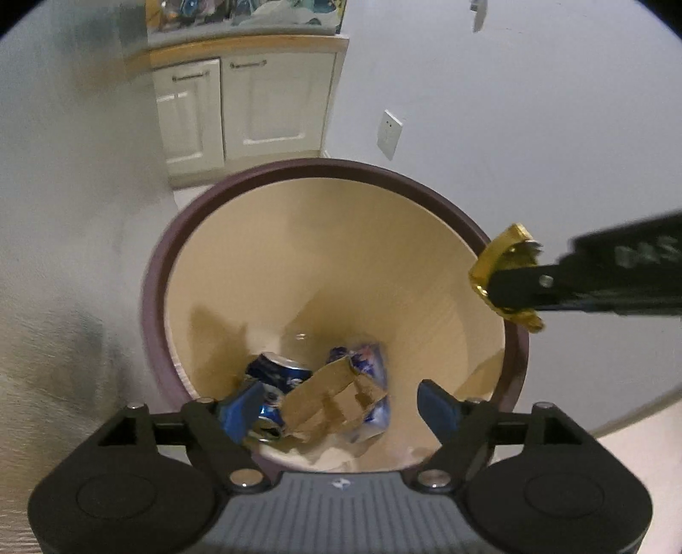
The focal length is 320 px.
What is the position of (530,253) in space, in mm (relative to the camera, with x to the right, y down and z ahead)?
(97, -29, 139)

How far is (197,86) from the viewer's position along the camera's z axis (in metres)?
0.662

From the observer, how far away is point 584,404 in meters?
0.361

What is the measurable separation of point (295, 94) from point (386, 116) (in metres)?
0.359

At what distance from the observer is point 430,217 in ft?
0.839

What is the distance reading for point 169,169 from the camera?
84.8cm

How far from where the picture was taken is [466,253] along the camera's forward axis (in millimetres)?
242

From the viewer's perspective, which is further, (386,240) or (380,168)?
(386,240)

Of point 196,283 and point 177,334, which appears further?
point 196,283

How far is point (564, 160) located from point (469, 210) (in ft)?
0.728

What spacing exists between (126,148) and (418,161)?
56.8 cm

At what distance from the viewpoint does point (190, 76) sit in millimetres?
626

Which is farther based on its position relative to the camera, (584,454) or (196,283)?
(196,283)

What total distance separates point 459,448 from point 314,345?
36.6 centimetres

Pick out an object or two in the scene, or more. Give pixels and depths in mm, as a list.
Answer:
- round purple-rimmed beige bin (299, 239): 296 mm

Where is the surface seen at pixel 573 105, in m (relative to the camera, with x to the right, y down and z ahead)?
(0.305, -0.268, 0.264)

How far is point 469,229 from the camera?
0.773 ft

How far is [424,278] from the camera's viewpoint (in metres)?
0.290
